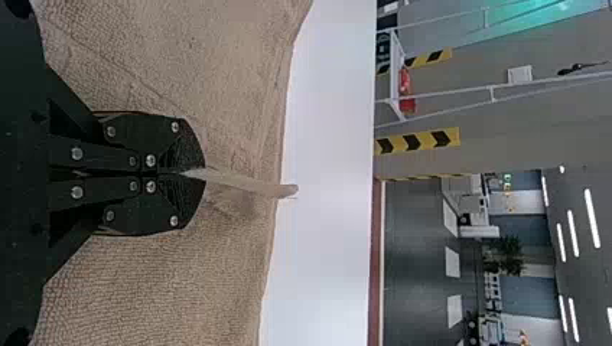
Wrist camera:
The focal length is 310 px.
the surface at column 422, row 123 camera distance	7.1 ft
the surface at column 520, row 121 camera distance	6.1 ft
the surface at column 145, row 287 camera distance	0.6 ft
